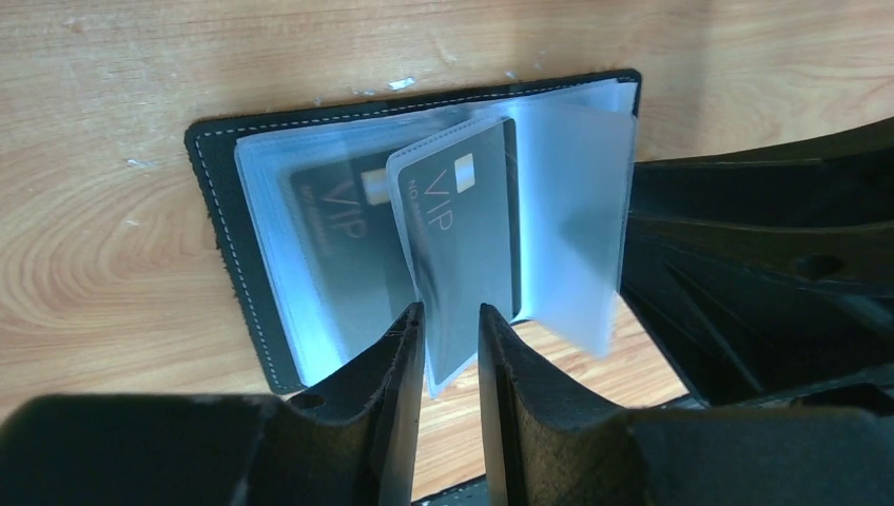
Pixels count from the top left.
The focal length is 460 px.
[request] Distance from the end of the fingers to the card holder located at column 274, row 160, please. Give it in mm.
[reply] 71 mm
